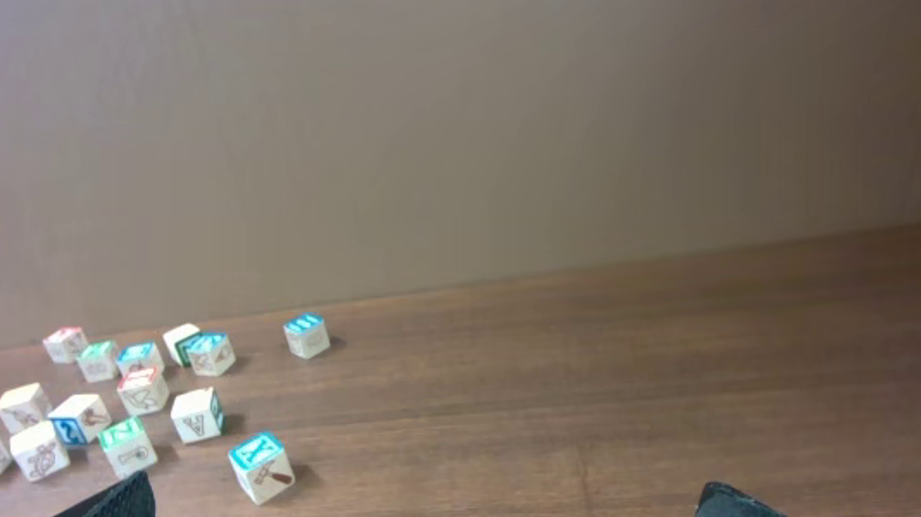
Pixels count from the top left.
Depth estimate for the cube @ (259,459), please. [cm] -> 36.1 cm.
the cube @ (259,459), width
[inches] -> Close to 1.3 in.
